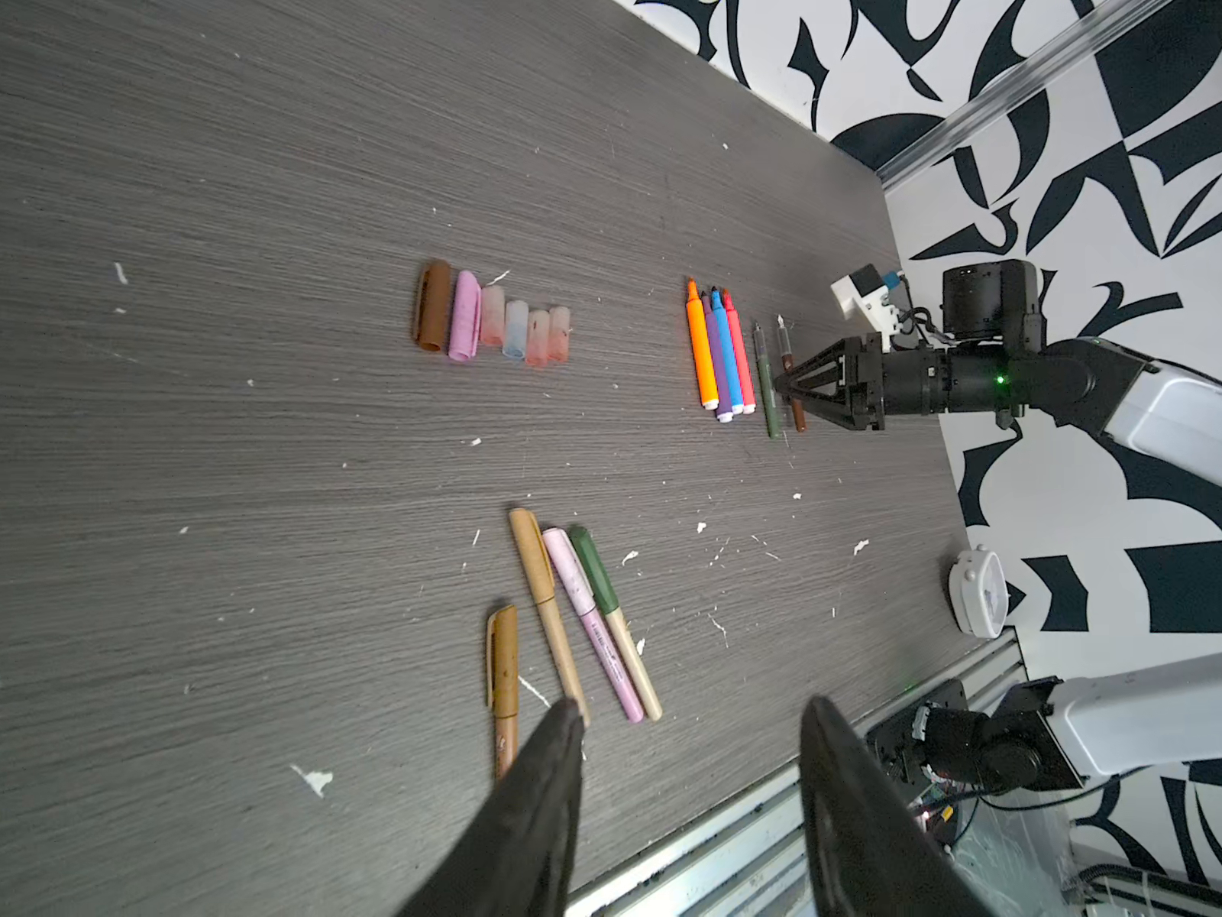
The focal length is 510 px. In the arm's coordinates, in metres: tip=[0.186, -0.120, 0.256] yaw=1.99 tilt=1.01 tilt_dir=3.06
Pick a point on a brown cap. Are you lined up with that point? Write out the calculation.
Brown cap: at (433, 307)
Going straight down, the gripper lands at: (401, 680)
Gap right in the image: about -0.021 m (measured parallel to the ground, though from here the point appears right of the landing spot)
Gap up in the image: about 0.206 m
Image right, in the arm's axes = (cos(yaw), sin(yaw)) = (cos(1.99), sin(1.99)) = (-0.407, 0.913)
Image up, in the arm's axes = (-sin(yaw), cos(yaw)) = (-0.913, -0.407)
Move = gap right * image right + gap up * image up = -0.021 * (-0.407, 0.913) + 0.206 * (-0.913, -0.407) = (-0.180, -0.103) m
Goal = tip + move = (0.186, -0.120) + (-0.180, -0.103) = (0.006, -0.223) m
Length of the move = sqrt((-0.180)^2 + (-0.103)^2) = 0.207 m
Lined up (within 0.02 m)? 0.207 >= 0.02, so no
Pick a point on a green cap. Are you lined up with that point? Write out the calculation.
Green cap: at (580, 536)
Going straight down, the gripper lands at: (401, 680)
Gap right in the image: about 0.094 m
Gap up in the image: about 0.082 m
Image right, in the arm's axes = (cos(yaw), sin(yaw)) = (cos(1.99), sin(1.99)) = (-0.407, 0.913)
Image up, in the arm's axes = (-sin(yaw), cos(yaw)) = (-0.913, -0.407)
Move = gap right * image right + gap up * image up = 0.094 * (-0.407, 0.913) + 0.082 * (-0.913, -0.407) = (-0.113, 0.052) m
Goal = tip + move = (0.186, -0.120) + (-0.113, 0.052) = (0.073, -0.068) m
Length of the move = sqrt((-0.113)^2 + 0.052^2) = 0.124 m
Lined up (within 0.02 m)? 0.124 >= 0.02, so no
